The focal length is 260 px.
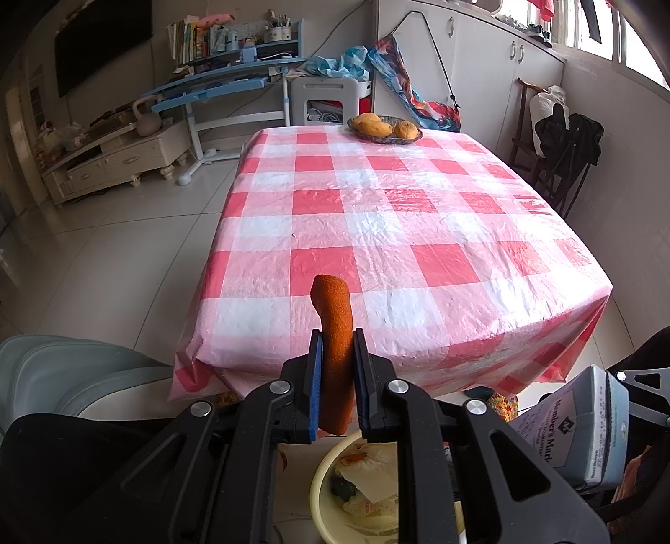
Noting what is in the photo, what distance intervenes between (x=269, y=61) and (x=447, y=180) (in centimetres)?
89.7

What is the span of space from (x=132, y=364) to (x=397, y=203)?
1.713 feet

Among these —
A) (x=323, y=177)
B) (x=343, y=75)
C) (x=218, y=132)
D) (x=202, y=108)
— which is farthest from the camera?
(x=218, y=132)

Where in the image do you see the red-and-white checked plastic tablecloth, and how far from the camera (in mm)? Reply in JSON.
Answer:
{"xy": [419, 234], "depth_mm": 250}

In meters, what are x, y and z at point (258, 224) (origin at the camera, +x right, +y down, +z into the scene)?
(-0.076, -0.048, 0.251)

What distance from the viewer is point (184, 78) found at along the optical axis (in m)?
0.74

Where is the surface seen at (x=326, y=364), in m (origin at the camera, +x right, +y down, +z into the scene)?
(-0.003, 0.039, 0.104)

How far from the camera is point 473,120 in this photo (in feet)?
3.60

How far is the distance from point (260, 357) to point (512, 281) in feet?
0.76

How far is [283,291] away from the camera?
196 mm

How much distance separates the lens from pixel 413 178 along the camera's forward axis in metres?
0.33

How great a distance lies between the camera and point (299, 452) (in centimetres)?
44.3

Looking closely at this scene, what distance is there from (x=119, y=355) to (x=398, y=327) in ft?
1.66

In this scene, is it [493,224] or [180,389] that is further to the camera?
[493,224]

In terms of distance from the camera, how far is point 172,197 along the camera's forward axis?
1.11 m

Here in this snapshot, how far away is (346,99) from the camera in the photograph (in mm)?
1017

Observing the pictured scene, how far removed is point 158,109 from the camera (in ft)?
2.61

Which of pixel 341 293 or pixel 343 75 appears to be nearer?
pixel 341 293
